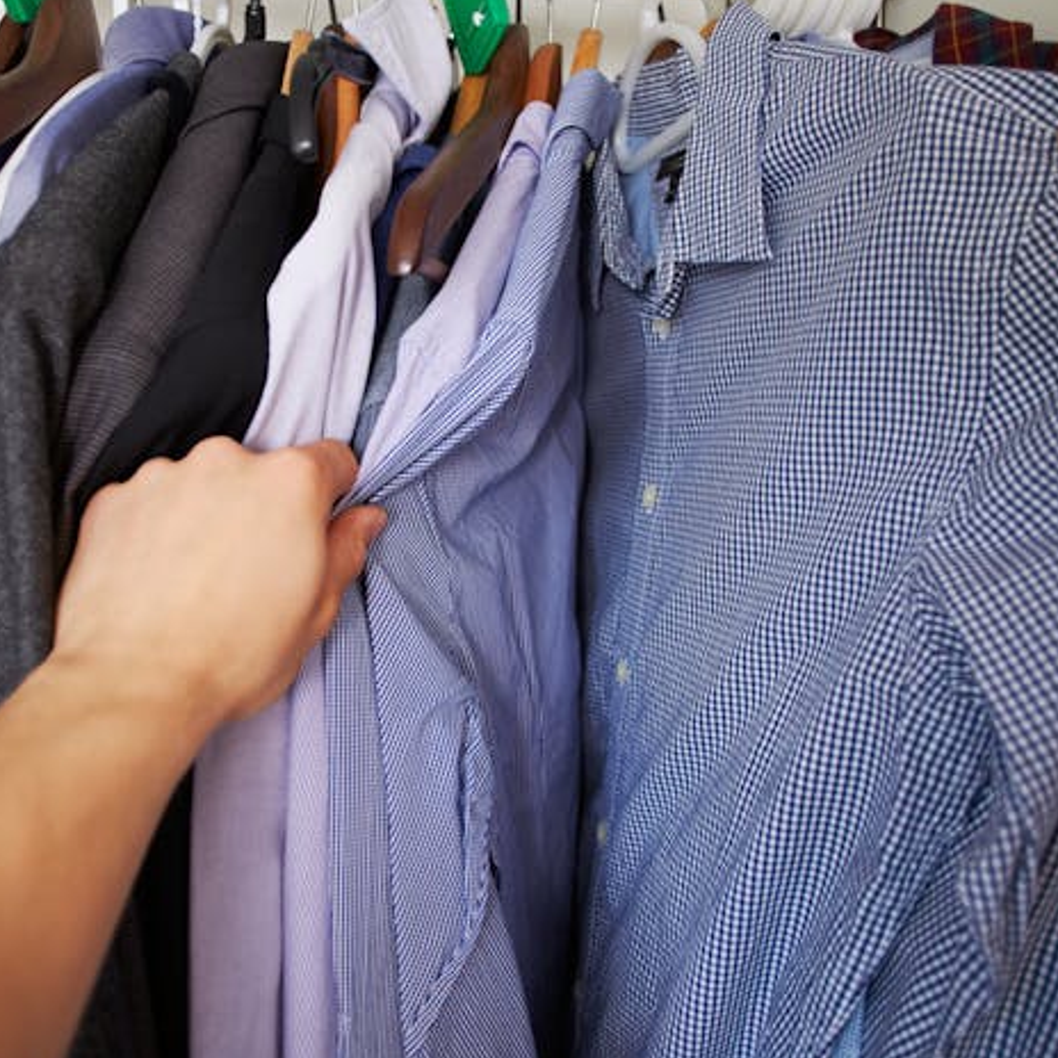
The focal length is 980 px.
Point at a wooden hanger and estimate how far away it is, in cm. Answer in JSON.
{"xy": [459, 167], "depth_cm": 54.2}
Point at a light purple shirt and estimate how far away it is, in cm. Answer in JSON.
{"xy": [464, 288], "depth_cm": 52.8}
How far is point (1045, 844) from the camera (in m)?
0.401
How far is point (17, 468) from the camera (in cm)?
41.0
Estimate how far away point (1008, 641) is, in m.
0.392
